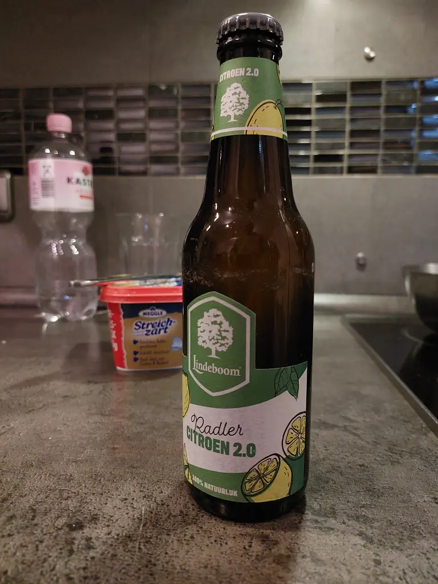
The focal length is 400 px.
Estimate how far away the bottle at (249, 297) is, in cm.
18.8
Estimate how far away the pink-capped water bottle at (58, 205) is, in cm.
58.6
